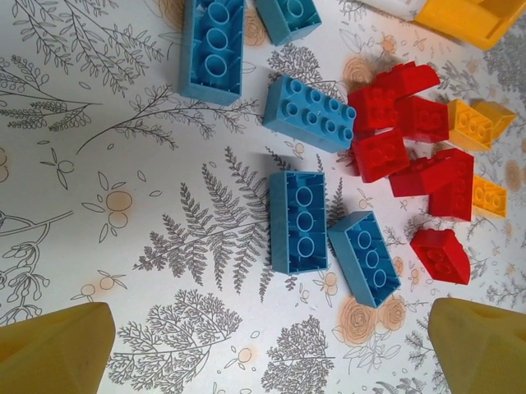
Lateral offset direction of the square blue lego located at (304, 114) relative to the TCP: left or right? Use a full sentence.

Horizontally, the square blue lego located at (304, 114) is offset from the gripper to the right.

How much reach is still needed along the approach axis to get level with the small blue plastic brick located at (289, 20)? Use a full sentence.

In the pointing direction, the distance still to close between the jaws and the small blue plastic brick located at (289, 20) is 17.7cm.

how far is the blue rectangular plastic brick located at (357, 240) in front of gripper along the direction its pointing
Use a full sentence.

The approach depth from the fingertips to the blue rectangular plastic brick located at (357, 240) is about 12.1cm.

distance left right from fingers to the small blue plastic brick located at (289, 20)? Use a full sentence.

Lining my fingers up with the small blue plastic brick located at (289, 20) takes a sideways move of 1.4cm to the right.

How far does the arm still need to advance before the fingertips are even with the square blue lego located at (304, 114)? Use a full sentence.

Looking down the gripper's axis, the fingertips are behind the square blue lego located at (304, 114) by 14.3cm.

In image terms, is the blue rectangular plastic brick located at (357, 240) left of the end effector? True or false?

false

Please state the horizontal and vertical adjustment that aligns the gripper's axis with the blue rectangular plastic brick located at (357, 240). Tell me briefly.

Move 6.2cm to the right and 5.4cm down.

